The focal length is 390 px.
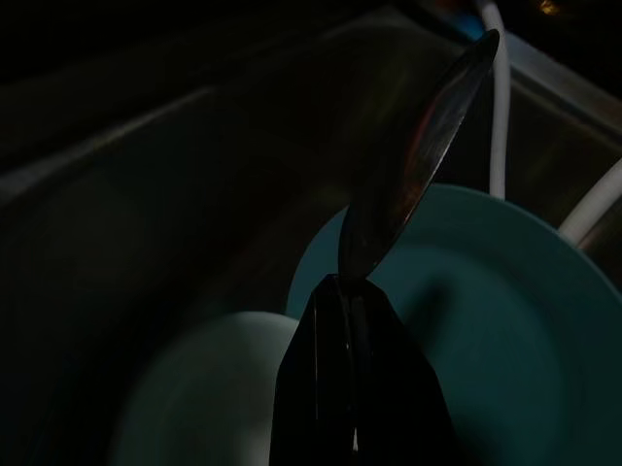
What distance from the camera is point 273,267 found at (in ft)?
0.990

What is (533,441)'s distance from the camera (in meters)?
0.191

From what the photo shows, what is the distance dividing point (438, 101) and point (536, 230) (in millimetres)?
134

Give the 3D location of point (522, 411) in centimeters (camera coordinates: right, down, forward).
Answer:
(10.8, 9.5, 19.7)

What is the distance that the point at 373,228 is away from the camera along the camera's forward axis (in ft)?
0.304

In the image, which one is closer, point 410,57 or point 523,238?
point 523,238

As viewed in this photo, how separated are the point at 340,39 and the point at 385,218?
20.2 cm

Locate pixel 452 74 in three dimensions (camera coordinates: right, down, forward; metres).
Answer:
(0.034, -0.036, 0.093)

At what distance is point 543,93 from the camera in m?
0.294

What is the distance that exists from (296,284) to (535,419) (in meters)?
0.161

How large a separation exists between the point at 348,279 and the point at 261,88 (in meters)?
0.150

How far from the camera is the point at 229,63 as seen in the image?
185 millimetres

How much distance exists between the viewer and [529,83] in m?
0.294

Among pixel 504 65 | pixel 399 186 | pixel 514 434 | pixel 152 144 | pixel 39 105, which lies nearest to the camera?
pixel 399 186

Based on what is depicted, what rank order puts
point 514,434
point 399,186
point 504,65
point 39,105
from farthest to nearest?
point 504,65
point 514,434
point 39,105
point 399,186

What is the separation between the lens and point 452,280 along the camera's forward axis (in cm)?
22.6

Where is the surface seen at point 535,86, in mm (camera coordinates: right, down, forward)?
(170, -105, 294)

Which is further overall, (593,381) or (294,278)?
(294,278)

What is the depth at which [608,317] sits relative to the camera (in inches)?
6.68

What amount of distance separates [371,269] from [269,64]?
0.155m

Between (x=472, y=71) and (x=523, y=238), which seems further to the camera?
(x=523, y=238)

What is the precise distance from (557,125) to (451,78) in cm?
25.6

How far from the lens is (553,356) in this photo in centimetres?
19.3
